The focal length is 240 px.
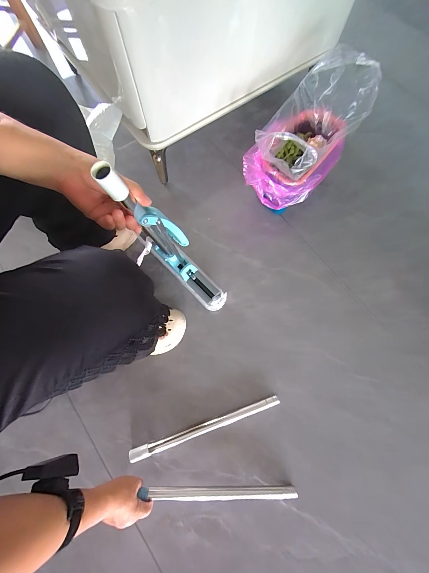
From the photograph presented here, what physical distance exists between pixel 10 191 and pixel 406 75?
50.24 inches

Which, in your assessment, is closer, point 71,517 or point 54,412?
point 71,517

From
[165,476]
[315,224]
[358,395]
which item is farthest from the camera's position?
[315,224]

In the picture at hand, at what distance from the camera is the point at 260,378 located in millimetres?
615

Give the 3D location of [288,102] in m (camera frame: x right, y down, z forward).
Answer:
(0.170, -0.422, 0.558)

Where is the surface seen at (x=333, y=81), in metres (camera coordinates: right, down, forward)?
(0.282, -0.486, 0.576)

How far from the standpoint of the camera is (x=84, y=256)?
0.856ft

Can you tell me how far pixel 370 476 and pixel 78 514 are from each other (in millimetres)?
623

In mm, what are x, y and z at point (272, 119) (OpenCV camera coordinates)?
(135, -387, 564)

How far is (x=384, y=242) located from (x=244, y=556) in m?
0.862

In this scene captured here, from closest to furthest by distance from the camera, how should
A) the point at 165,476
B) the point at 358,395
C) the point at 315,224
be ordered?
the point at 165,476 → the point at 358,395 → the point at 315,224

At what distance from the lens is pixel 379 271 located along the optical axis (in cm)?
71.7

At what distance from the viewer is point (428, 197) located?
78.6cm

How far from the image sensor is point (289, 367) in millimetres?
626

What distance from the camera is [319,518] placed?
0.540 metres

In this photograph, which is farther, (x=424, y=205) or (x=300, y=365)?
(x=424, y=205)

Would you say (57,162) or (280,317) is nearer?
(57,162)

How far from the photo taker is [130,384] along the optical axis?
59.8 cm

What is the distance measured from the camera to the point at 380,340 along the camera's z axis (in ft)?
2.158

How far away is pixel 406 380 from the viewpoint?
0.633 metres

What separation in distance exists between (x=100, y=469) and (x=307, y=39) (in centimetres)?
115.8

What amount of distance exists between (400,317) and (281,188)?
488mm

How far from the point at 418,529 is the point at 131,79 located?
3.715 ft
